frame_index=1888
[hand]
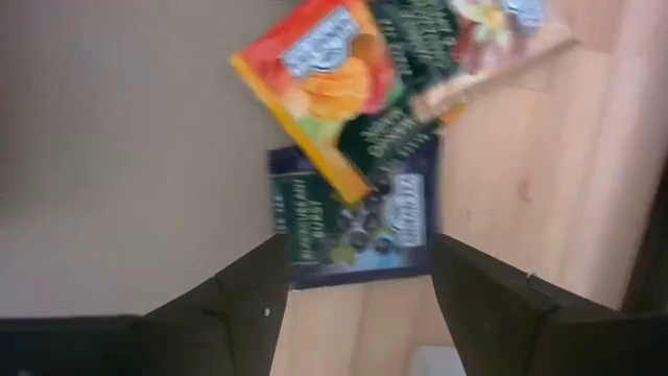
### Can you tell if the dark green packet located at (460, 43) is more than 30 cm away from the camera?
No

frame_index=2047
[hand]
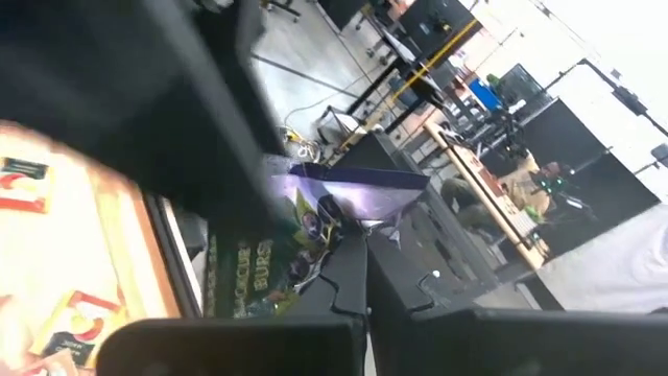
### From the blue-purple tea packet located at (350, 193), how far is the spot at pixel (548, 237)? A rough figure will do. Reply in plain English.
Around 457 cm, point to point.

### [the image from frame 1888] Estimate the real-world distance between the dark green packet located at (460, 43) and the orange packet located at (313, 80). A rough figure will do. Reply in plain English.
6 cm or so.

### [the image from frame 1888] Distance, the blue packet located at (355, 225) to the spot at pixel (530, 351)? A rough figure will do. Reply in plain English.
I get 9 cm.

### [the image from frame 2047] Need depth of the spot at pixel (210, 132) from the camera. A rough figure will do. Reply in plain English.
Approximately 6 cm.

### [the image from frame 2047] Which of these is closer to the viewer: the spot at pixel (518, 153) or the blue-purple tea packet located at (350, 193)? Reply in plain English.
Should be the blue-purple tea packet located at (350, 193).

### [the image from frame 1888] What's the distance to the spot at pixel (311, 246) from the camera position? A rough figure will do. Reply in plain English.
That's 15 cm.

